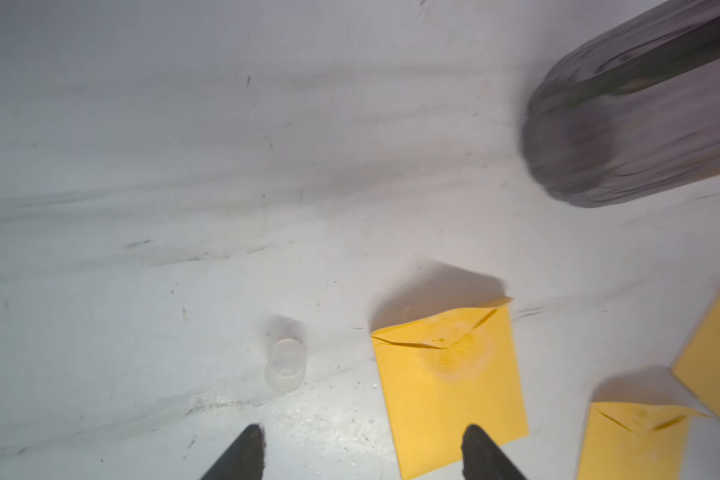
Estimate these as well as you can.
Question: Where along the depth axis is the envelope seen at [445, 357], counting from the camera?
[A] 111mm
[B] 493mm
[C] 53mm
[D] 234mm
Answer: D

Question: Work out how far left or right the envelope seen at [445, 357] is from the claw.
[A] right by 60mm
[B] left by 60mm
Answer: A

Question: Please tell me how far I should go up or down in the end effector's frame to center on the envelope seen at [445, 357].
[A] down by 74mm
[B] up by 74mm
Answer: A

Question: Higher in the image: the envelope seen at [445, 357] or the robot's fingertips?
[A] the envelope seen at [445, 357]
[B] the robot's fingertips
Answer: A

